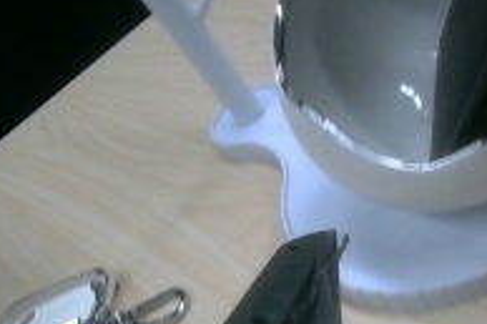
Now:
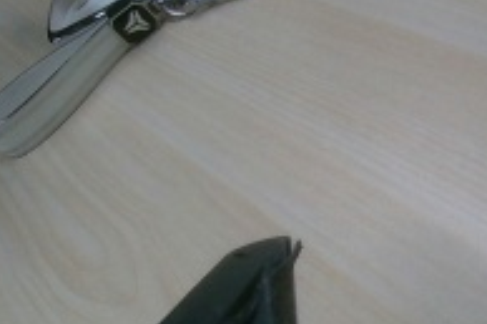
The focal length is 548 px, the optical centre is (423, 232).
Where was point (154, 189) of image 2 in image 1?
out of view
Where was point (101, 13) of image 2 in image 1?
out of view
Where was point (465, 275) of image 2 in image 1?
out of view
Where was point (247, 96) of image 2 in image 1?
out of view
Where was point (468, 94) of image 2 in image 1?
out of view
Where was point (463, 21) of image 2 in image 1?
out of view
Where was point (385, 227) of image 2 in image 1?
out of view
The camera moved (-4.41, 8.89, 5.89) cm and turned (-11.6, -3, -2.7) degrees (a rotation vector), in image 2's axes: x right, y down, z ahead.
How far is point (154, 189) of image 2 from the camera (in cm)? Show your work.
Match in image 1: out of view, so can't triangulate
Depth by eye ≈ 20.1 cm
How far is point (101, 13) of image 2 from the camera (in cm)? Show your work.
Match in image 1: out of view, so can't triangulate
Depth by eye ≈ 24.7 cm
